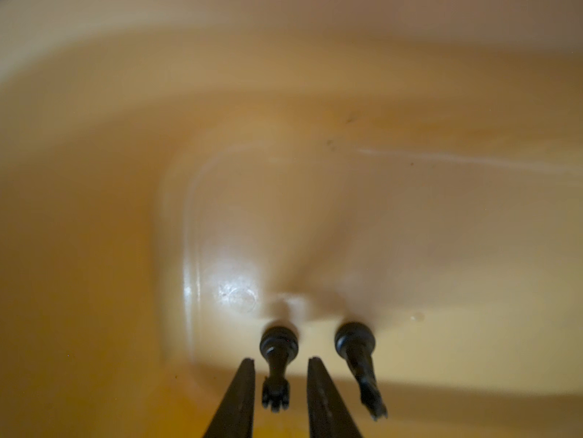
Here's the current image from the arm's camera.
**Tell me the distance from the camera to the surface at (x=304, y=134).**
Depth: 8.5cm.

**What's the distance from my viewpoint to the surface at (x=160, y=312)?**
Close to 9.9cm.

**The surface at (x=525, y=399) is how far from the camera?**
That's 12.5cm.

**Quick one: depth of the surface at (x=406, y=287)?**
10.4cm or so.

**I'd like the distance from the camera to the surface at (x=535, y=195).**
I'd say 9.2cm.

